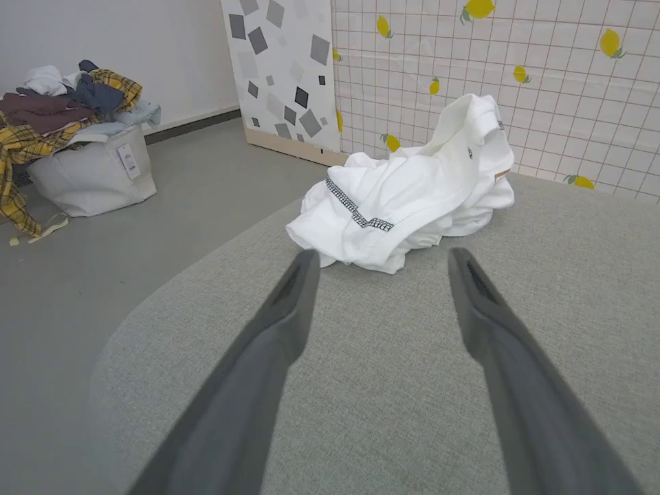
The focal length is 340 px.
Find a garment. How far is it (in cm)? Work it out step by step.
Pixel: (47, 112)
Edge pixels: (41, 133), (44, 96)
Size in pixels = sqrt((44 - 41)^2 + (133 - 96)^2) = 37 px
Physical size: about 10.3 cm
Depth = focal length * physical size / size in pixels = 340 * 10.3 / 37 = 94.6 cm
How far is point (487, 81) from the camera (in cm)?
92.3
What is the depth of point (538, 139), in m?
0.93
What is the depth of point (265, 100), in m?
1.41
